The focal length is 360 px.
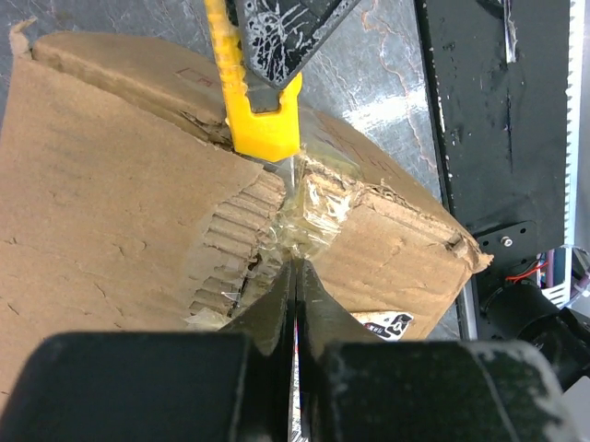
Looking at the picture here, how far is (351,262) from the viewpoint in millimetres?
147

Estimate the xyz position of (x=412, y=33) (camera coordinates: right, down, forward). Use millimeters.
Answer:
(89, -150, 285)

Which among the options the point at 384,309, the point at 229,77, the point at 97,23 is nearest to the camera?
the point at 229,77

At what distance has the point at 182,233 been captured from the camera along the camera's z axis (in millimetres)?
130

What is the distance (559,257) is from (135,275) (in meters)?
0.446

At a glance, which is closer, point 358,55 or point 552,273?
point 358,55

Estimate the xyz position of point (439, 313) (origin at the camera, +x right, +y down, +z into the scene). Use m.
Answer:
(0.064, 0.042, 0.165)

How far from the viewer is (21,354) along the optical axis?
15.2 cm

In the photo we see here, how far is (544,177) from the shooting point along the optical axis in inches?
13.79

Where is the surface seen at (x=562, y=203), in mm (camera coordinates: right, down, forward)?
(269, -20, 367)

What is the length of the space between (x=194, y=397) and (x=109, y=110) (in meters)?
0.108

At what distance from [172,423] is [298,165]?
4.08 inches

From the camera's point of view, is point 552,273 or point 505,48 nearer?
point 505,48

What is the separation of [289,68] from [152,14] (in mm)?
226

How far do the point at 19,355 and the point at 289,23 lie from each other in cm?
17.0

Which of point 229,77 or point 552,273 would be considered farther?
point 552,273

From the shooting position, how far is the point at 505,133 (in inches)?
12.90

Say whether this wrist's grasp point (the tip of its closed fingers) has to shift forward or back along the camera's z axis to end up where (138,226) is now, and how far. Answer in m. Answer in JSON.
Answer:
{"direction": "back", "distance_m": 0.021}

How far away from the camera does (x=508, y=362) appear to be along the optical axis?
0.106ft

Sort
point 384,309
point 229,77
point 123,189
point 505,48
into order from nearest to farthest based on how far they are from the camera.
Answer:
point 229,77
point 123,189
point 384,309
point 505,48

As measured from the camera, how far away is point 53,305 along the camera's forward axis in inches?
5.55

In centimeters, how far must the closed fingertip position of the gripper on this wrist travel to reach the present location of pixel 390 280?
4.1

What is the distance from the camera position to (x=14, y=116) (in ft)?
0.363

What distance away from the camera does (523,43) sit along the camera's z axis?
0.963 feet

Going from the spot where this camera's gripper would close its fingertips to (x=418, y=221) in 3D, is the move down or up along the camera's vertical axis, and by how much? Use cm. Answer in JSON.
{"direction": "up", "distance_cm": 1.9}

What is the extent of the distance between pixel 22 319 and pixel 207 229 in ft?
0.287

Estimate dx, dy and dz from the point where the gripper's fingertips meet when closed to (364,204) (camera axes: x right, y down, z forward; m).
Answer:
(0.026, -0.025, -0.013)
